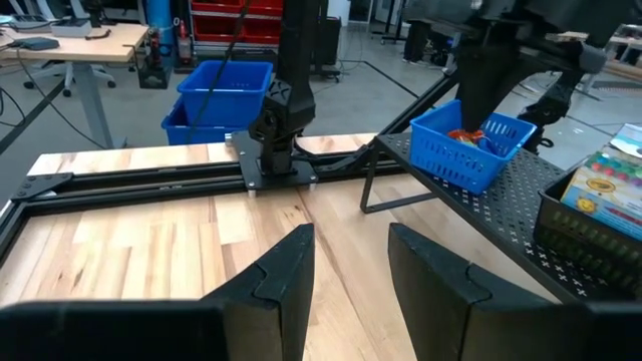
Query: Quick one: depth of the spot at x=611, y=28 (m)? Roughly is fine.
Result: 0.22 m
Query: the depth at the spot at x=332, y=222 (m)? Roughly is fine.
Result: 0.51 m
Query: I'd like the distance from the camera to the spot at x=217, y=166. [m] Roughly is fine.
Result: 0.58 m
Query: Need the closer of the spot at x=520, y=161 and the spot at x=523, y=16 to the camera.
Result: The spot at x=523, y=16
Query: When you look at this photo, can you tell me which of the two, the spot at x=297, y=322 or the spot at x=310, y=164, is positioned farther away from the camera that took it?
Result: The spot at x=310, y=164
Query: Find the real distance, not the image one, between the spot at x=523, y=16 and the spot at x=310, y=164. [m] Roughly is fine.
Result: 0.41 m
